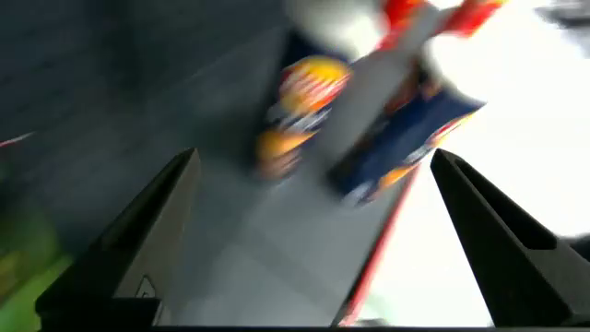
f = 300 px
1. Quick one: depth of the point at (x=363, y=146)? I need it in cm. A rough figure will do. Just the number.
33
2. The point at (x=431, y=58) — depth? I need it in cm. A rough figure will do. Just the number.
23
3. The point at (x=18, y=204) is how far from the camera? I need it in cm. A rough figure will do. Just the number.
26
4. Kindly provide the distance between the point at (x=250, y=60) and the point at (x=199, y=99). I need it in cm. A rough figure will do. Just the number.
10
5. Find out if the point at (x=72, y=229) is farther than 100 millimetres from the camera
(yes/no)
yes
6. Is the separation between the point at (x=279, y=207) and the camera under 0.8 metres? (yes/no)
yes
